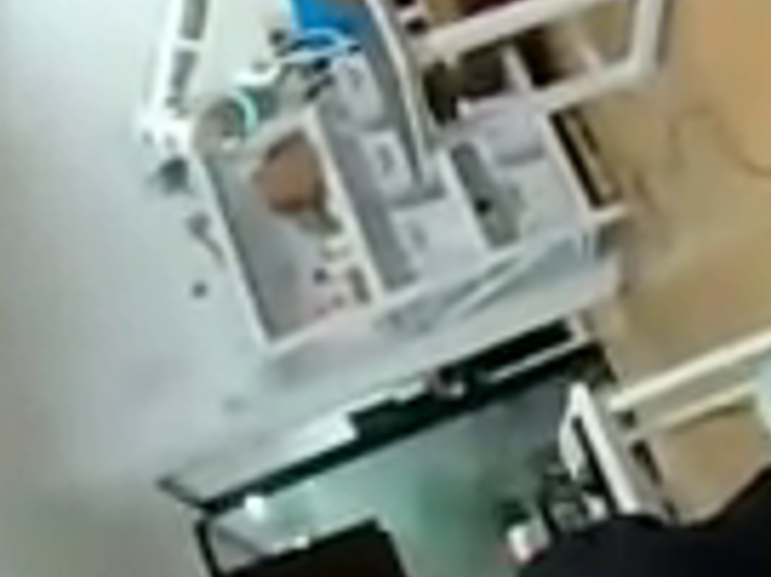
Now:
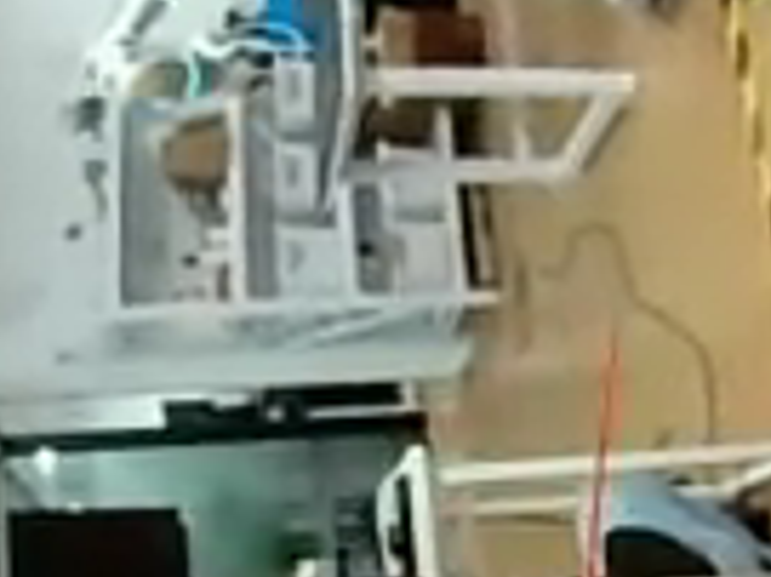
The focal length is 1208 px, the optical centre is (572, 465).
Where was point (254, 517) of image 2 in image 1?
[465, 496]
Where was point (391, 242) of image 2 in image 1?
[504, 191]
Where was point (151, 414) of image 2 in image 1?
[339, 430]
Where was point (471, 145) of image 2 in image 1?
[547, 74]
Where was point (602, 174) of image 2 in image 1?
[676, 58]
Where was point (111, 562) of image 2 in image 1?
out of view
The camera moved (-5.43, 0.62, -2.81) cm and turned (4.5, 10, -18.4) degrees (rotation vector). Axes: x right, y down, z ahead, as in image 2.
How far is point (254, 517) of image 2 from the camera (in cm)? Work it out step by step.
Match in image 1: (465, 496)
Lens distortion: too large to triangulate
Depth by eye ≈ 588.9 cm
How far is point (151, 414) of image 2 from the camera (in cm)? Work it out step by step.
Match in image 1: (339, 430)
Lens distortion: too large to triangulate
Depth by eye ≈ 580.6 cm
